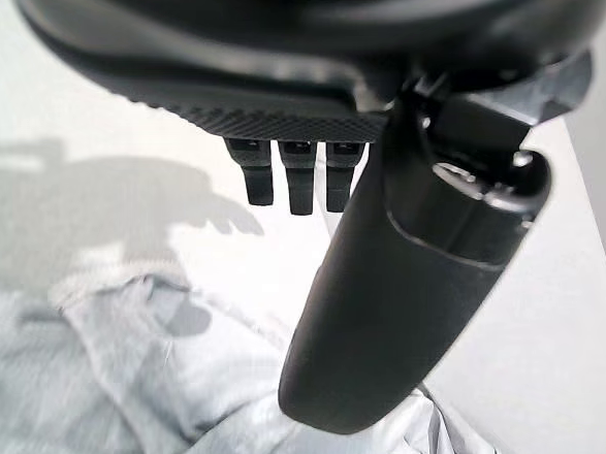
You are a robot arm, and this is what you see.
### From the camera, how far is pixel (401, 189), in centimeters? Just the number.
5.6

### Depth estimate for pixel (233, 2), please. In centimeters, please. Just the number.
4.4

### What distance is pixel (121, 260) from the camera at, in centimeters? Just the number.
20.9

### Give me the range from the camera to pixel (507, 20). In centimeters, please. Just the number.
4.2

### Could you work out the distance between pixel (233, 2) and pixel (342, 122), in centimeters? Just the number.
2.7

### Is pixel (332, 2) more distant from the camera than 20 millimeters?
Yes

